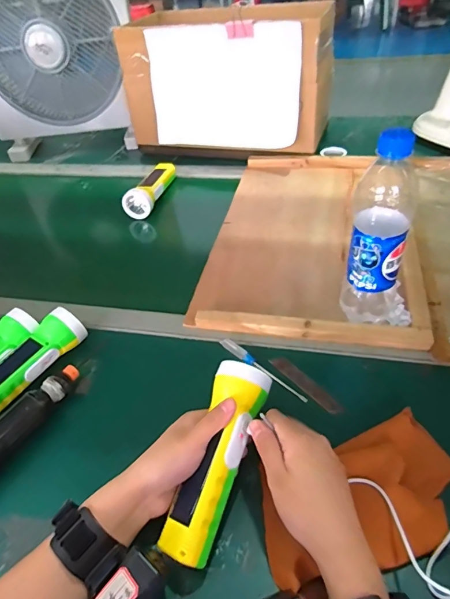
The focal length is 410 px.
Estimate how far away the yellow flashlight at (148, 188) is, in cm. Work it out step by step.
Opposite edges: (168, 162), (130, 217)
Actual size across the view ~ 13.3 cm
Size in pixels = sqrt((168 - 130)**2 + (217 - 162)**2) = 67 px
Depth = focal length * actual size / size in pixels = 410 * 13.3 / 67 = 81.4 cm
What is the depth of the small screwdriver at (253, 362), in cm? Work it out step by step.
Opposite edges: (222, 339), (306, 402)
Actual size across the view ~ 12.5 cm
Size in pixels = sqrt((306 - 222)**2 + (402 - 339)**2) = 105 px
Depth = focal length * actual size / size in pixels = 410 * 12.5 / 105 = 48.8 cm
